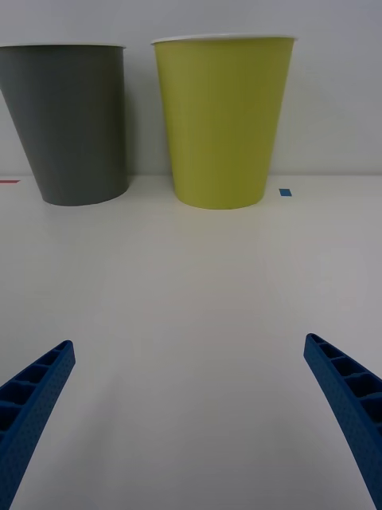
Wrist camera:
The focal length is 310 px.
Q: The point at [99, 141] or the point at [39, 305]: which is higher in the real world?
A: The point at [99, 141].
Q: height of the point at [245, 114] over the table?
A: 5.5 inches.
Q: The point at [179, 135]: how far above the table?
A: 4.4 inches.
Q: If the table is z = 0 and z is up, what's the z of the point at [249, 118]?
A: 5.3 inches.
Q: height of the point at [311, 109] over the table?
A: 4.9 inches.
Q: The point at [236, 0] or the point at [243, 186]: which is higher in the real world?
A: The point at [236, 0].
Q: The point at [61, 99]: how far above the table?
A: 6.4 inches.
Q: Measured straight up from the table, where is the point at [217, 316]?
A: 0.0 inches.
